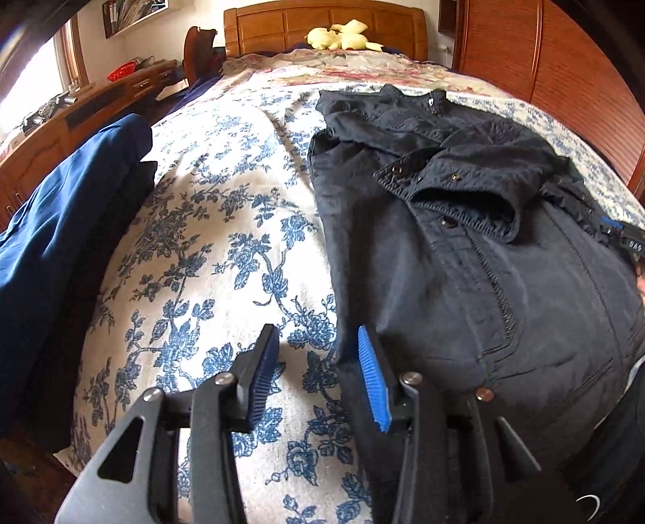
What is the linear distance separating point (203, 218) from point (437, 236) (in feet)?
0.68

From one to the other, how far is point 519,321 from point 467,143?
27.9 centimetres

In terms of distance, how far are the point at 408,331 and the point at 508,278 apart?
0.09 m

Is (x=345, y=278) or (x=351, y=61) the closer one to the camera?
(x=345, y=278)

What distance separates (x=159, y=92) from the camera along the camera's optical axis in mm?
1022

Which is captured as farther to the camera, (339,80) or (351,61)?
(351,61)

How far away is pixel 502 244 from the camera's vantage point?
156 millimetres

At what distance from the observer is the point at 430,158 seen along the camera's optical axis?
23.3 centimetres

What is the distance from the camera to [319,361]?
11.8cm

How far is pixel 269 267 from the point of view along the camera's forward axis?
0.550ft

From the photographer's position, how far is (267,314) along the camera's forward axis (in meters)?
0.14

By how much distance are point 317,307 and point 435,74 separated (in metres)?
1.40

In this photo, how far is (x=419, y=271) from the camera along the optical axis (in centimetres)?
14.7

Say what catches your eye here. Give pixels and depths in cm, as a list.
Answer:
- bed [226,225]: 20.6 cm

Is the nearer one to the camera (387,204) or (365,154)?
(387,204)

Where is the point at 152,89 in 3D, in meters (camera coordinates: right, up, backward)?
(-1.044, 1.111, -0.960)

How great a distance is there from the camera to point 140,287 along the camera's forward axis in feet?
0.51

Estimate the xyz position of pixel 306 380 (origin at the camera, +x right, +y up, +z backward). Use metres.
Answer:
(-0.007, -0.054, -0.111)
